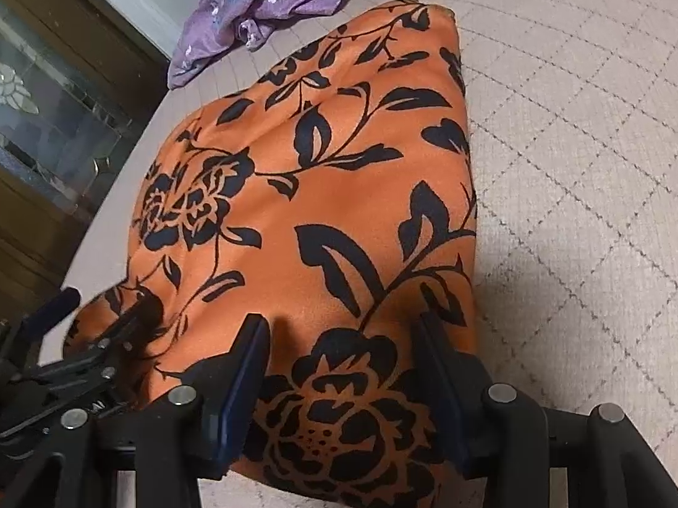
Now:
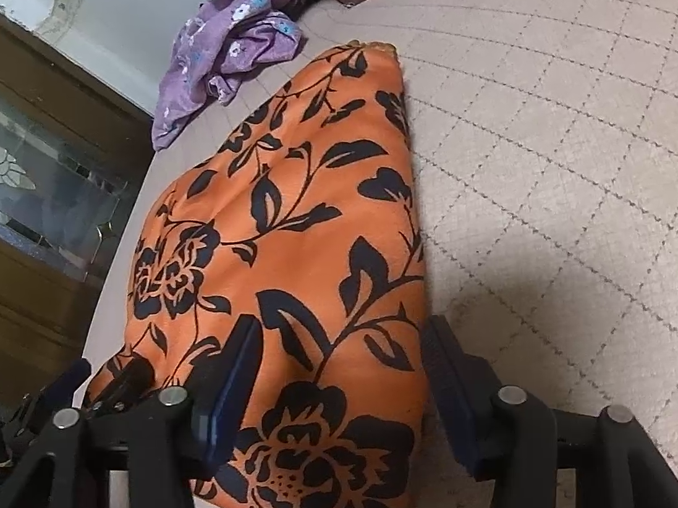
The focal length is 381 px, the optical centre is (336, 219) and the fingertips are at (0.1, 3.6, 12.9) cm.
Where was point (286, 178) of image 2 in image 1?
[338, 115]
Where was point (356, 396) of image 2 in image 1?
[408, 347]
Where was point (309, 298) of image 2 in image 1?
[361, 237]
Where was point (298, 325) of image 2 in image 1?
[346, 265]
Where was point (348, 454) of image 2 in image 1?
[397, 408]
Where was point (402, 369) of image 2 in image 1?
[456, 323]
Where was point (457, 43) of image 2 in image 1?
[515, 23]
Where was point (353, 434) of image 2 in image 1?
[404, 386]
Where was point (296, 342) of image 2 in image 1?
[343, 282]
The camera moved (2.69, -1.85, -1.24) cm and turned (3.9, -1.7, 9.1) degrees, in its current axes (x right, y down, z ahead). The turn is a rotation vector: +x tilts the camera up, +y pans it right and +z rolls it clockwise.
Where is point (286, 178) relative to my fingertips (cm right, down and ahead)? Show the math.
In image 1: (338, 115)
Lens distortion: small
Corrected for the turn = (338, 115) rotated by (-3.9, 1.7, -9.1) degrees = (335, 142)
Disparity in x = 335 − 286 = 49 px
Pixels from centre = 335 − 336 = -1 px
Depth = (focal length × move right − pixels from centre × move ahead) / disparity = (381 × 2.69 − (-1) × (-1.24)) / 49 = (1024.89 − 1.24) / 49 = 1023.65 / 49 = 20.9 cm
Right of the camera = (x − centre x) × depth / focal length = (286 − 336) × 20.9 / 381 = -2.7 cm
Down from the camera = (y − centre y) × depth / focal length = (178 − 219) × 20.9 / 381 = -2.2 cm
From the fingertips = (right, down, depth) − fingertips = (-2.7, -2.2, 20.9) − (0.1, 3.6, 12.9) = (-2.8, -5.8, 8.0) cm
Between the fingers? no
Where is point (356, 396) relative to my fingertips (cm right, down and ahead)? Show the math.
In image 1: (408, 347)
Lens distortion: significant, but it mostly cancels in the depth
Corrected for the turn = (408, 347) rotated by (-3.9, 1.7, -9.1) degrees = (444, 363)
Disparity in x = 444 − 356 = 88 px
Pixels from centre = 444 − 336 = 108 px
Depth = (focal length × move right − pixels from centre × move ahead) / disparity = (381 × 2.69 − 108 × (-1.24)) / 88 = (1024.89 − (-133.92)) / 88 = 1158.81 / 88 = 13.2 cm
Right of the camera ≈ 0.8 cm
Down from the camera ≈ 6.7 cm
From the fingertips = (right, down, depth) − fingertips = (0.8, 6.7, 13.2) − (0.1, 3.6, 12.9) = (0.7, 3.1, 0.3) cm
Between the fingers? no
